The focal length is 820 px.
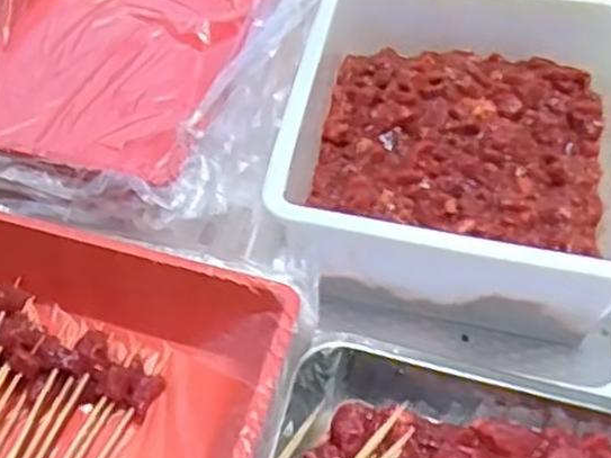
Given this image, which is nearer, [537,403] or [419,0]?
[537,403]

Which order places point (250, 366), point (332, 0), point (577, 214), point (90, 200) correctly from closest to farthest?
1. point (250, 366)
2. point (90, 200)
3. point (577, 214)
4. point (332, 0)

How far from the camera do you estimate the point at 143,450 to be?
1.503ft

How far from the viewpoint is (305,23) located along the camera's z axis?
0.673 metres

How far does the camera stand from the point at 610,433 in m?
0.486

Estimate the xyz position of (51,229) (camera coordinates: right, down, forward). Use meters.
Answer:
(-0.160, 0.000, 0.500)

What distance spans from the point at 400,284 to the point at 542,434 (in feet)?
0.417

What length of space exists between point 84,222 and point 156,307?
73 mm

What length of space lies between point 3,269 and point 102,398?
0.118m

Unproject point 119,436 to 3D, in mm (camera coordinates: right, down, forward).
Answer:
(-107, 119, 462)

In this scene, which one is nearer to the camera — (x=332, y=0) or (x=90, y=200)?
(x=90, y=200)

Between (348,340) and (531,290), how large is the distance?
125 mm

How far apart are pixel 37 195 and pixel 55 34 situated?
0.238 metres

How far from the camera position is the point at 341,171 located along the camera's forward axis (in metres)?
0.628

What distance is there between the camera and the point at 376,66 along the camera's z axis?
2.306 feet

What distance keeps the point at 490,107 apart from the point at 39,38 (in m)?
0.384

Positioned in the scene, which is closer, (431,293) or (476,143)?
(431,293)

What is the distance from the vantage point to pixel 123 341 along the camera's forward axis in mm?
498

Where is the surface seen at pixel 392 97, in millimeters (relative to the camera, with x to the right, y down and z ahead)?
(67, -106, 681)

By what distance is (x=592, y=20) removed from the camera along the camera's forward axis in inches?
27.63

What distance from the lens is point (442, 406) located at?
19.51 inches

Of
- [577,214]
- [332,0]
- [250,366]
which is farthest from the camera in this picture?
[332,0]

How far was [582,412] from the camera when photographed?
0.492 m
